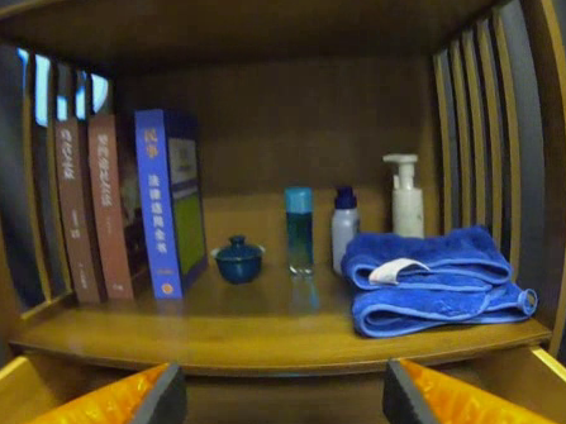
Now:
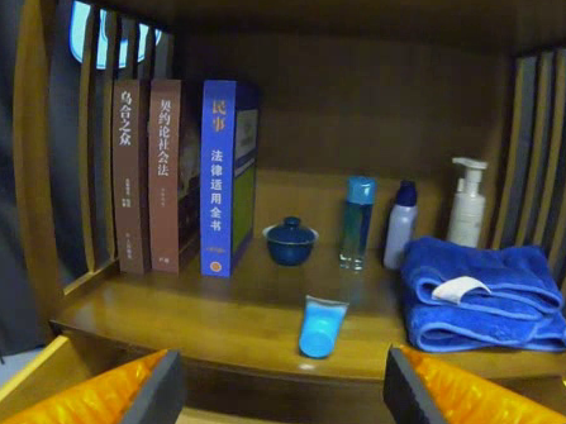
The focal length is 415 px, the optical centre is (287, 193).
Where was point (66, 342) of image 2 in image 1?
[25, 361]
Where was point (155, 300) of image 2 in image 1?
[112, 320]
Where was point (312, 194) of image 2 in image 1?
[256, 214]
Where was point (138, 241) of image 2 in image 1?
[91, 270]
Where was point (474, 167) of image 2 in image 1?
[404, 162]
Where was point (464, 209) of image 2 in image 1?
[403, 204]
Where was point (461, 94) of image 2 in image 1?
[385, 99]
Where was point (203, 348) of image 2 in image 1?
[163, 355]
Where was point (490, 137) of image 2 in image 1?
[422, 136]
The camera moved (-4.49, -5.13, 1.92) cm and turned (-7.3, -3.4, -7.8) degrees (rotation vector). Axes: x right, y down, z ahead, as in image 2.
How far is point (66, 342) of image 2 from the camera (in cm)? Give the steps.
Match in image 1: (25, 361)
Lens distortion: too large to triangulate
Estimated depth ≈ 34.2 cm
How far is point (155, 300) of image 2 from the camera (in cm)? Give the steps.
Match in image 1: (112, 320)
Lens distortion: too large to triangulate
Estimated depth ≈ 42.7 cm
